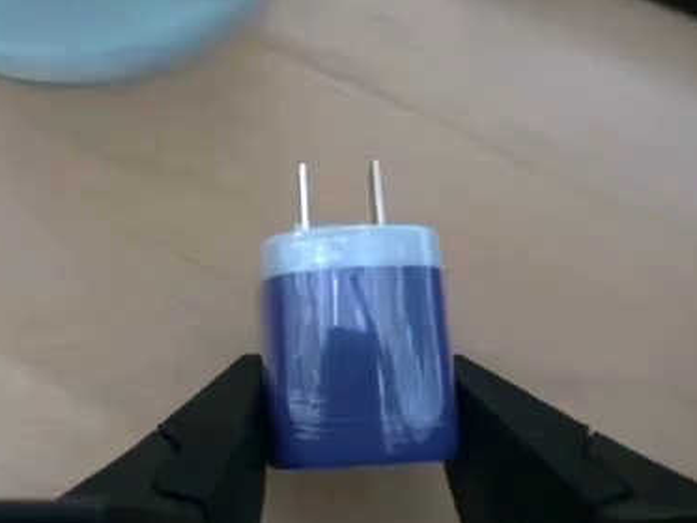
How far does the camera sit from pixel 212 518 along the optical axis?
0.197 feet

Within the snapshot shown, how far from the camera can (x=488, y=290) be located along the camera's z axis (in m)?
0.14

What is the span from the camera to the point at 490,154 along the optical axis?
5.95 inches

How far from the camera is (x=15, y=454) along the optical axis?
11.3 cm

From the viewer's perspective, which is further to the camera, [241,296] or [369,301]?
[241,296]

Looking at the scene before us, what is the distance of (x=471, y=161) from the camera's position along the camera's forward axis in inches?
5.90

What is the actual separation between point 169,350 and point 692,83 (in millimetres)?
148

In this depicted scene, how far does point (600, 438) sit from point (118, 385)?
8.9 cm

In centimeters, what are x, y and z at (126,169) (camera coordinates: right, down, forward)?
(-5.2, -2.2, 13.9)

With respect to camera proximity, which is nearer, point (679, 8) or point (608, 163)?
point (608, 163)

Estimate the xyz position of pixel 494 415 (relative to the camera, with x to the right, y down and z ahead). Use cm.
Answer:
(1.9, 2.0, 8.2)

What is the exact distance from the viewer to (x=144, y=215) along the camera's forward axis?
0.14 m

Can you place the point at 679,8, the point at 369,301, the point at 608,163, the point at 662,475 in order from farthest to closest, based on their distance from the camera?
the point at 679,8 > the point at 608,163 > the point at 369,301 > the point at 662,475

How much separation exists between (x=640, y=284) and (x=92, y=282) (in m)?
0.12

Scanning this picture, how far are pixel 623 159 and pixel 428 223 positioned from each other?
2.06 inches

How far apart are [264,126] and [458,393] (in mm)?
84

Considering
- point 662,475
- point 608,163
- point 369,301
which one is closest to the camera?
point 662,475

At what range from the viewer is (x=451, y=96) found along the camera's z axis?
0.514 ft

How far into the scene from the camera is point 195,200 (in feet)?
0.45

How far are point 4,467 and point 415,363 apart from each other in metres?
0.08

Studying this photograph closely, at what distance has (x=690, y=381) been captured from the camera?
0.441 ft

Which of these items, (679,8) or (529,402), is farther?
(679,8)

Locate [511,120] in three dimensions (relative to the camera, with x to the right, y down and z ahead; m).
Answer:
(0.040, -0.035, 0.156)
